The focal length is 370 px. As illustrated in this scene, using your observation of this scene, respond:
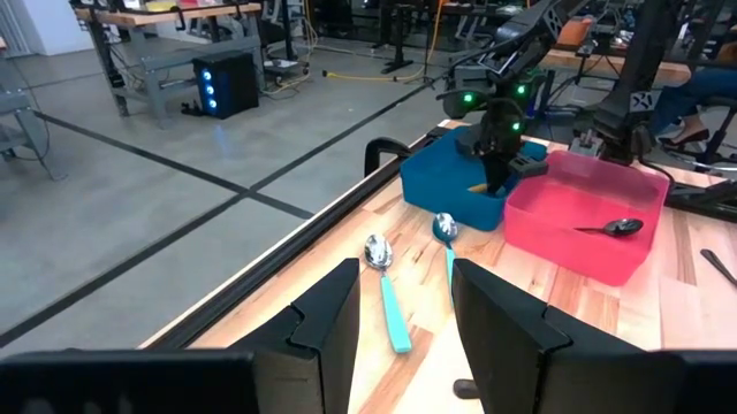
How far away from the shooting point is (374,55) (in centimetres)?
516.6

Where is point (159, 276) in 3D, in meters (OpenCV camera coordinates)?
(-0.961, 0.299, 1.672)

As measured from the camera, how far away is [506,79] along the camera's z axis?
536 mm

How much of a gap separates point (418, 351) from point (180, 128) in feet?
10.702

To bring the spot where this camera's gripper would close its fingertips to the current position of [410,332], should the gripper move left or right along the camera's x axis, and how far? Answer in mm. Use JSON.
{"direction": "right", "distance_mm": 33}

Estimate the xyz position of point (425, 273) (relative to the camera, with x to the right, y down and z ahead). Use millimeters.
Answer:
(72, 85, 509)

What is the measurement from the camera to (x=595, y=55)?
1.702 metres

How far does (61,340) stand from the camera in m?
1.389

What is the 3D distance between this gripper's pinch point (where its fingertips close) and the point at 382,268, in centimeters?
40.7

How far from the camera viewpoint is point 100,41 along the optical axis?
3000 millimetres

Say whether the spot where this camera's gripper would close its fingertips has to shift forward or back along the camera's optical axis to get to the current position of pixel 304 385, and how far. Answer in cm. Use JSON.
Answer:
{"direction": "back", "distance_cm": 5.8}

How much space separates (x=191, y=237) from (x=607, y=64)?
216.3cm

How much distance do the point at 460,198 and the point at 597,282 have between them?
22.0 centimetres

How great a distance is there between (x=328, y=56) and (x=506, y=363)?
18.120 feet

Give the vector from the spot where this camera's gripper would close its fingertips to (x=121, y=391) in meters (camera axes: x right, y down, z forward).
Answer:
(-0.035, -0.001, -0.073)

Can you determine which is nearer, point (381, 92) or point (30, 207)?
point (30, 207)

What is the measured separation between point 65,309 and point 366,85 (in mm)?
3354

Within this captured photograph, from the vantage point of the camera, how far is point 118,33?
3.192 metres

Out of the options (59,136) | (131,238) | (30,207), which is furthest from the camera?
(59,136)

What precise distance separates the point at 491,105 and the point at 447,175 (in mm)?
194

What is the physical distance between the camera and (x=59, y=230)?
194.6 cm

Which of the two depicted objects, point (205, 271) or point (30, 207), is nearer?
point (205, 271)

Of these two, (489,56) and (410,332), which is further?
(489,56)

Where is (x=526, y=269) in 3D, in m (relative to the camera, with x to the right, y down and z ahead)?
(0.214, 0.082, 0.515)

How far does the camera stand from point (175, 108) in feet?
11.387

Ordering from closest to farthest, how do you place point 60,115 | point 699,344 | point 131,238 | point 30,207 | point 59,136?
point 699,344
point 131,238
point 30,207
point 59,136
point 60,115

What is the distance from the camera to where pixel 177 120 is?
325.6 cm
